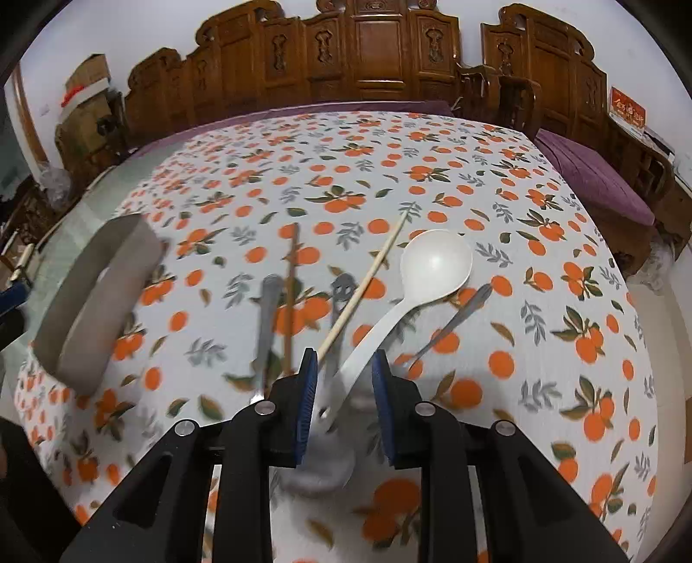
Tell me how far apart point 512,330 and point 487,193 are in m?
0.185

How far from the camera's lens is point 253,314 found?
200 mm

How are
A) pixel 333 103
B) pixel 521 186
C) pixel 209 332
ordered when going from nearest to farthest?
pixel 209 332
pixel 521 186
pixel 333 103

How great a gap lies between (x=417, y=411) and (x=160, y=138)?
6.454 ft

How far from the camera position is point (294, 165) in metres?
0.346

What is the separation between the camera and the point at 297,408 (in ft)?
0.258

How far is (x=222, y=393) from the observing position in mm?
162

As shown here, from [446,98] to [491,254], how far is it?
41.69 inches

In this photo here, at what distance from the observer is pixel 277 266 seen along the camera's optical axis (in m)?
0.228

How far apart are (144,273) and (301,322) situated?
7.78 inches

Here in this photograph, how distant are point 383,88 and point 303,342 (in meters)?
1.171

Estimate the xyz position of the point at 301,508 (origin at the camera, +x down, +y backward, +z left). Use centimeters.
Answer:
(12.5, -11.5, 2.5)

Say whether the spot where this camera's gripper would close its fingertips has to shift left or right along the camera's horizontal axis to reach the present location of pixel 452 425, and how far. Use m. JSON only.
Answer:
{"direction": "right", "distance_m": 0.031}

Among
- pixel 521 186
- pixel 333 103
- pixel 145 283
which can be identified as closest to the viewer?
pixel 145 283

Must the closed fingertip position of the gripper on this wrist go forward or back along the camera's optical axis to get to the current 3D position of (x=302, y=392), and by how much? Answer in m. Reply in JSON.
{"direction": "back", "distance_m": 0.042}

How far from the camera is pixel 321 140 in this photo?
15.65 inches

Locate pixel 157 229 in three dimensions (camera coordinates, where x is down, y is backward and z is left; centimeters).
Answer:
(-8.8, -29.9, 26.2)

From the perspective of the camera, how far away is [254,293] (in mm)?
212

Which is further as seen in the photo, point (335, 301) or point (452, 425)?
point (335, 301)

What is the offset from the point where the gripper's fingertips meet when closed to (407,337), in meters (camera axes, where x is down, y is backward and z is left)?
(-0.006, -0.048, -0.042)

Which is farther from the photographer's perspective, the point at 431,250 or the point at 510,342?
the point at 431,250

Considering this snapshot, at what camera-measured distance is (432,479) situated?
0.049 metres

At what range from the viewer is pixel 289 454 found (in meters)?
0.062

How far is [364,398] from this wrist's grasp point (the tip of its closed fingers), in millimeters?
40

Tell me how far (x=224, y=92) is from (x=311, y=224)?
136.8 cm

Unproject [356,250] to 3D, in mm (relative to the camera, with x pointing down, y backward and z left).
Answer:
(-37, -230, -11)

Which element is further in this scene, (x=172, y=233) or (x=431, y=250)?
(x=172, y=233)
